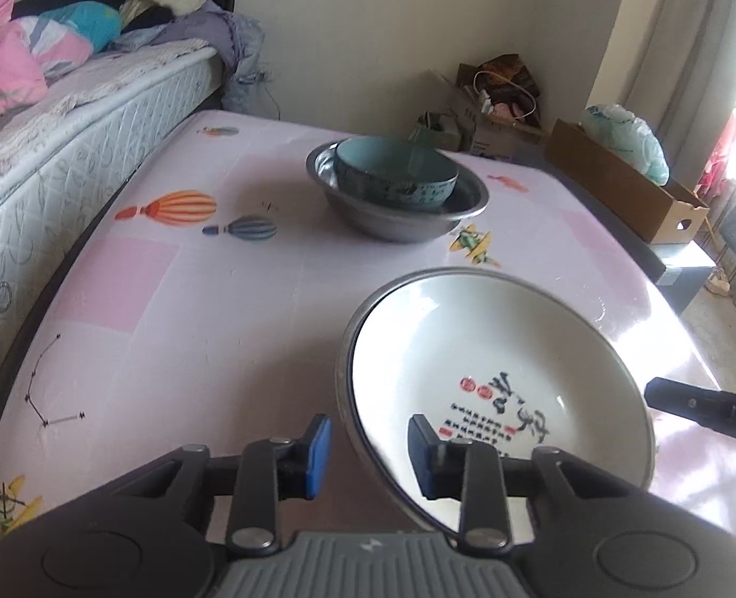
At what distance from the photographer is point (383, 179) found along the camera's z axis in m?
0.309

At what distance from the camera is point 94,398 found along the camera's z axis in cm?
18.2

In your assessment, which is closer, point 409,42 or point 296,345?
point 296,345

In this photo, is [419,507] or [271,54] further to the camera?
[271,54]

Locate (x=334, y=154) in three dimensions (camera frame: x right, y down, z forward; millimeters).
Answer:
(-30, -129, 337)

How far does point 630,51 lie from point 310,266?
1.484m

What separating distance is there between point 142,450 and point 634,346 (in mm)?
387

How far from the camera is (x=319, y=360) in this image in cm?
23.7

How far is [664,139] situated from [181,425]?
1.582 metres

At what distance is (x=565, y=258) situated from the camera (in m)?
0.386

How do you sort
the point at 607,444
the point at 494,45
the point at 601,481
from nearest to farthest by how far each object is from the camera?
the point at 601,481 < the point at 607,444 < the point at 494,45

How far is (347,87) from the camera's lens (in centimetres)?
163.0

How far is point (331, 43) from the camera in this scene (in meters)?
1.483

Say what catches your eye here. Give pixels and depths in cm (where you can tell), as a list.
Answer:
- blue-green bowl (394, 172)
- tabletop (239, 309): 25.6 cm
- metal basin (398, 219): 30.3 cm
- bed (68, 124): 47.6 cm
- shallow metal dish (347, 340): 20.2 cm
- white plate (498, 393): 22.4 cm

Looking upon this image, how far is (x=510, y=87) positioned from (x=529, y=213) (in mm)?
1305

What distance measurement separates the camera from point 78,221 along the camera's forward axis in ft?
1.927

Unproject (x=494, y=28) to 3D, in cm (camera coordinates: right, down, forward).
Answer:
(56.6, -124.8, 142.6)

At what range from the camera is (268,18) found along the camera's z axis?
1.371 metres
